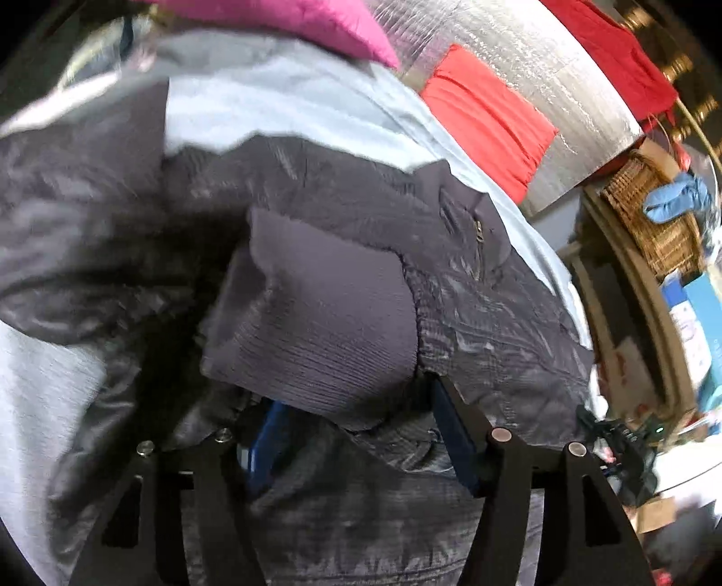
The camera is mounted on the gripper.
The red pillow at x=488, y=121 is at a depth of 534 millimeters.
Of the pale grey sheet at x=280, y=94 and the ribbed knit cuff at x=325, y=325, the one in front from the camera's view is the ribbed knit cuff.
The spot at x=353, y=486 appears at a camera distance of 114 millimeters.
